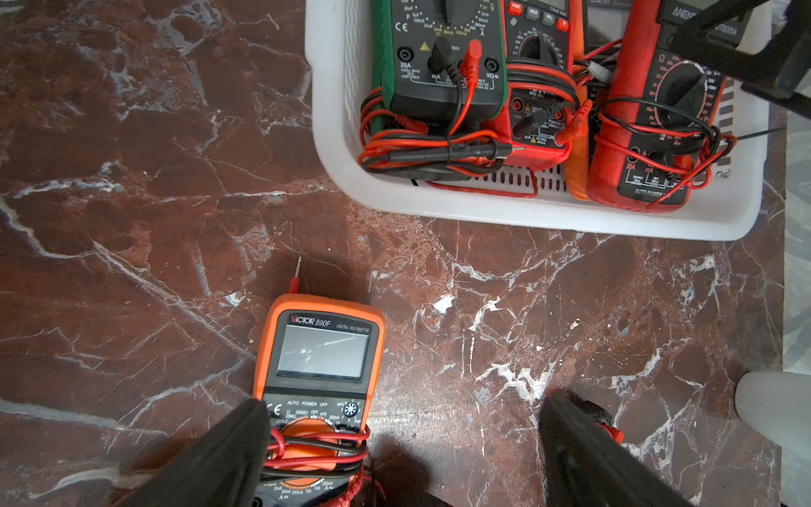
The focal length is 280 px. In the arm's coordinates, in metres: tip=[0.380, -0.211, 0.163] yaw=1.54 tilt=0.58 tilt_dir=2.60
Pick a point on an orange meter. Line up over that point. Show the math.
Orange meter: at (322, 335)
Going straight down, the gripper lands at: (356, 334)
Offset right in the picture ≈ -0.023 m
Offset up in the picture ≈ 0.001 m
Picture right, in the arm's axes = (cos(yaw), sin(yaw)) = (cos(1.54), sin(1.54)) = (0.031, 1.000)
Picture up, in the arm's axes = (-sin(yaw), cos(yaw)) = (-1.000, 0.031)
Move = offset right × picture right + offset up × picture up = -0.023 × (0.031, 1.000) + 0.001 × (-1.000, 0.031) = (-0.002, -0.023) m
Target = tip + move = (0.380, -0.211) + (-0.002, -0.023) = (0.378, -0.234) m
Distance to move = √((-0.002)² + (-0.023)²) = 0.023 m
Already lined up (within 0.02 m)? 0.023 ≥ 0.02, so no
